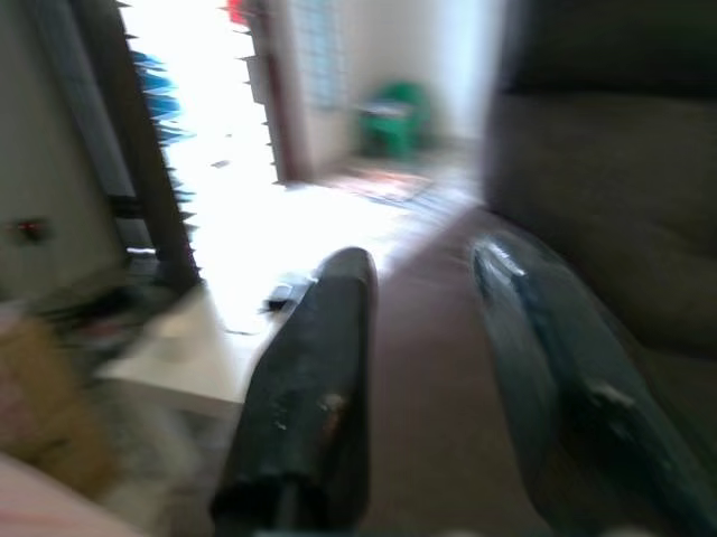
The point at x=531, y=46 sits 26.7 inches from the camera.
As far as I can tell, the point at x=521, y=294 is 2.8 inches from the camera.
Of the point at x=550, y=366 and the point at x=57, y=401, the one nearer the lens is the point at x=550, y=366.
The depth at the point at x=185, y=256 is 36.7 inches.
